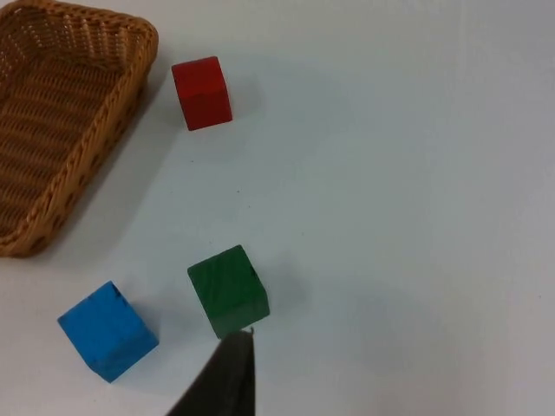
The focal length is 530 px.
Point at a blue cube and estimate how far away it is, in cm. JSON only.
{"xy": [107, 329], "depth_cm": 40.2}
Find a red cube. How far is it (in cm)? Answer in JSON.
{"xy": [200, 93], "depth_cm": 52.1}
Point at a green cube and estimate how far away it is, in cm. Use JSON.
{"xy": [228, 290], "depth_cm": 41.0}
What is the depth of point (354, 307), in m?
0.450
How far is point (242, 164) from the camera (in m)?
0.536
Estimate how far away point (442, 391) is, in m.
0.411
